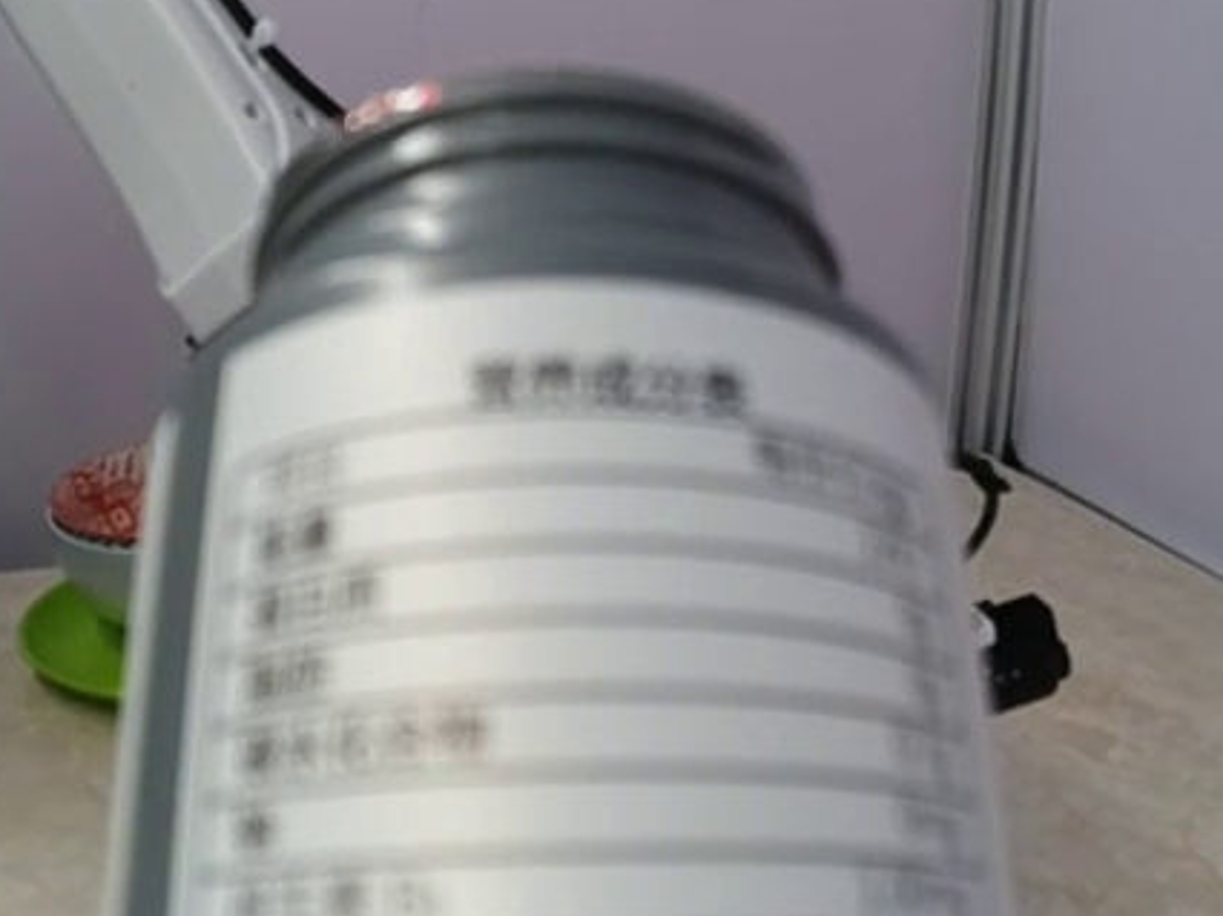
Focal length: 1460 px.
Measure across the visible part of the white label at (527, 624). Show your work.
Physical span ≈ 3.9 cm
Edges: (199, 624), (966, 624)
Apparent span = 966 - 199 = 767 px
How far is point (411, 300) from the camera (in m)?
0.073
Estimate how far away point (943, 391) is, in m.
1.038
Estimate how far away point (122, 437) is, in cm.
82.1
